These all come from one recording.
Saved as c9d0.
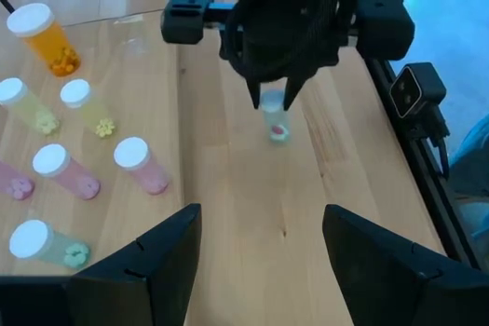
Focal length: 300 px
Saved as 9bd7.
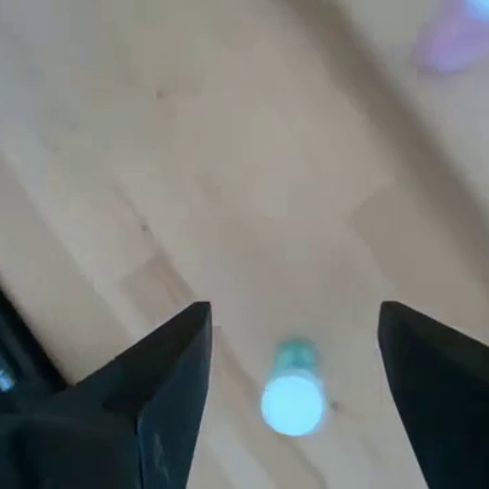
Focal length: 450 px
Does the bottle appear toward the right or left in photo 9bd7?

right

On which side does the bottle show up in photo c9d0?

left

